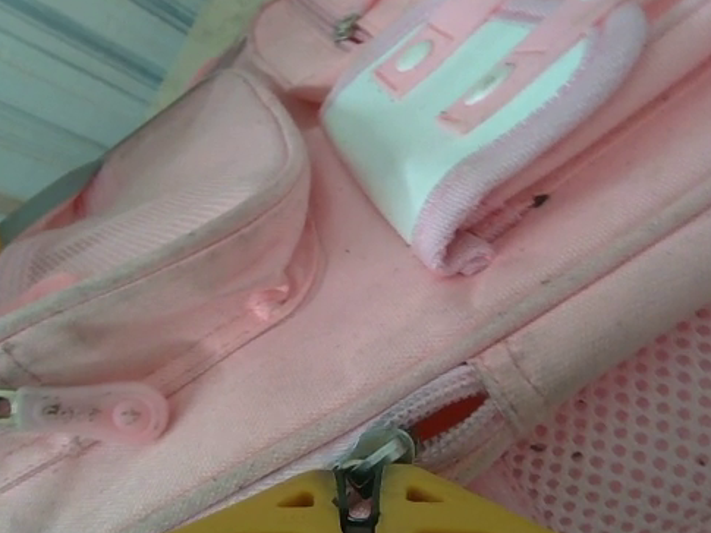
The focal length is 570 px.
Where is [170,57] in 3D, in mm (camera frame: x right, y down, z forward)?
(-213, -240, 671)

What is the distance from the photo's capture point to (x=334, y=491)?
0.08 metres

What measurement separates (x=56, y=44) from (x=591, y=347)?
2.234ft

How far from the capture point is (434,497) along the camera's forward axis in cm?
7.8

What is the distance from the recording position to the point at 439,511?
0.07 m

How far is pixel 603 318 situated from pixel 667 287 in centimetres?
1.2

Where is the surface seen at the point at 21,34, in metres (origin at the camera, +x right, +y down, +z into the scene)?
(-0.345, -0.240, 0.603)

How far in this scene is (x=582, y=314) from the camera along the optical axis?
100 millimetres

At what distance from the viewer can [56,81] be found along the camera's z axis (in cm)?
64.1

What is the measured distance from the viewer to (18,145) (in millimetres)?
663

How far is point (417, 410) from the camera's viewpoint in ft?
0.34

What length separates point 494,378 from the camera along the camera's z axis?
0.10 metres

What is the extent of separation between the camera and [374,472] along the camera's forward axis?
8.7 cm

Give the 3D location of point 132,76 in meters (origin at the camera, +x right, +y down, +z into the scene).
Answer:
(-0.255, -0.217, 0.667)

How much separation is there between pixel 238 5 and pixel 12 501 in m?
0.50

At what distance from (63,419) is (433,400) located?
0.08 meters
